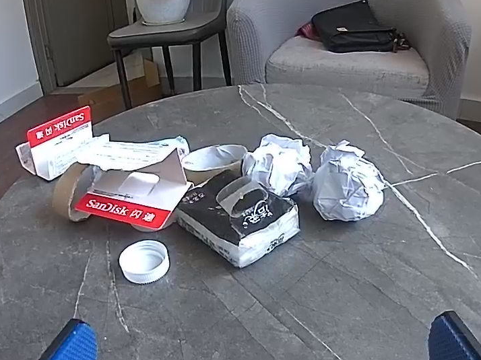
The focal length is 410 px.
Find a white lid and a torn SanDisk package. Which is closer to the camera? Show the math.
White lid: at (144, 262), depth ~ 25.3 cm
Torn SanDisk package: at (140, 184), depth ~ 29.0 cm
Depths: 25.3 < 29.0
Answer: white lid
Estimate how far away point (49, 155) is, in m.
0.363
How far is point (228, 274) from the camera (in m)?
0.247
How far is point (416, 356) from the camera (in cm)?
18.8
